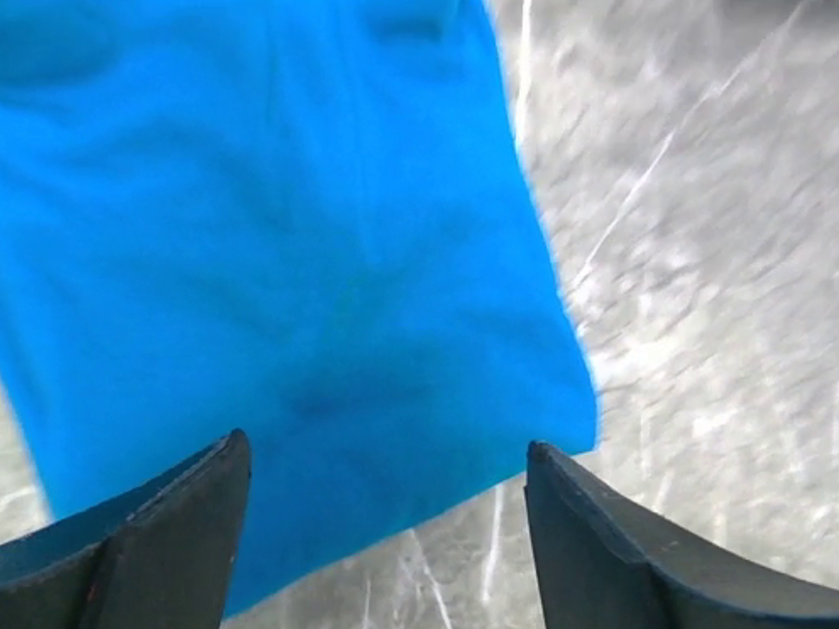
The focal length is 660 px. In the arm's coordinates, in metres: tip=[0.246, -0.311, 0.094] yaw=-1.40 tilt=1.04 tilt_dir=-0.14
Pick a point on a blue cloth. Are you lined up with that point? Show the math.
Blue cloth: at (229, 200)
Spot straight below the gripper: (295, 445)
Error right in the picture ≈ -0.025 m
Error up in the picture ≈ 0.072 m
Picture right, in the arm's axes = (cos(yaw), sin(yaw)) = (cos(-1.40), sin(-1.40)) = (0.170, -0.985)
Picture up, in the arm's axes = (-sin(yaw), cos(yaw)) = (0.985, 0.170)
Move = error right × picture right + error up × picture up = -0.025 × (0.170, -0.985) + 0.072 × (0.985, 0.170) = (0.067, 0.037) m
New position = tip + move = (0.246, -0.311) + (0.067, 0.037) = (0.313, -0.274) m
Distance to move = √(0.067² + 0.037²) = 0.077 m
Lined up (within 0.02 m)? 0.077 ≥ 0.02, so no
